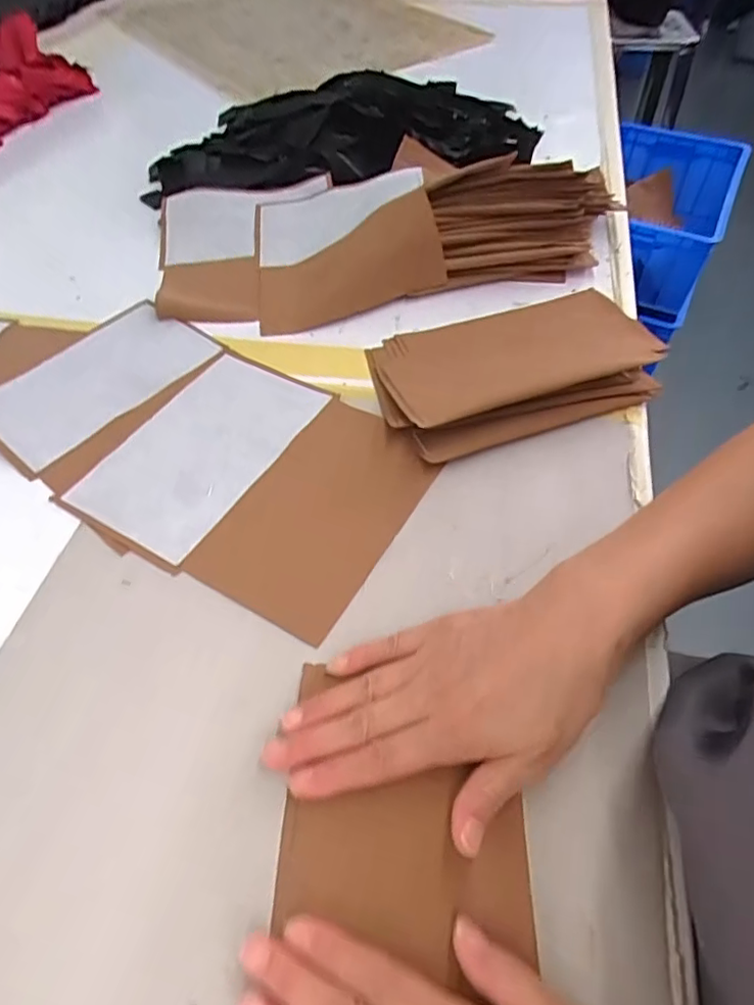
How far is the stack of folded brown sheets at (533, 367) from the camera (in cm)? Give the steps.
Edges: (382, 415), (651, 334)
True size ~ 22.4 cm
Apparent size = sqrt((651 - 382)**2 + (415 - 334)**2) = 281 px
Focal length ~ 590 px
Distance from the camera = focal length * true size / apparent size = 590 * 22.4 / 281 = 47.0 cm
